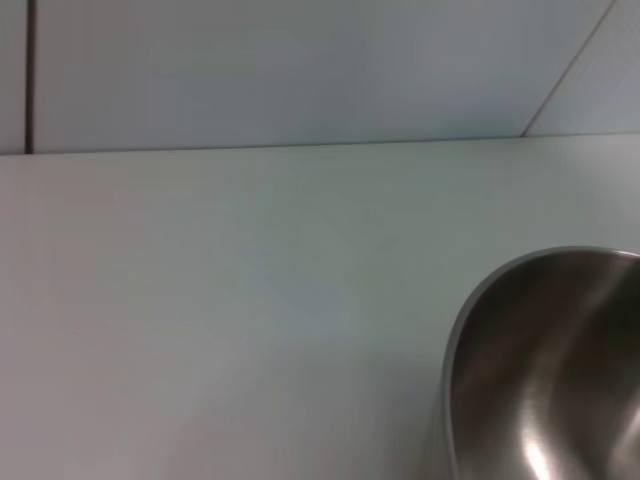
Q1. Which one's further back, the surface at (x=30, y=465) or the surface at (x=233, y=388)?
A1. The surface at (x=233, y=388)

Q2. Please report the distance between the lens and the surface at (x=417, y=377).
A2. Approximately 314 millimeters

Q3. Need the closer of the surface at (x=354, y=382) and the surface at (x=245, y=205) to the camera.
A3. The surface at (x=354, y=382)

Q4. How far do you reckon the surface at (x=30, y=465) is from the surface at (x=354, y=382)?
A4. Approximately 144 millimeters

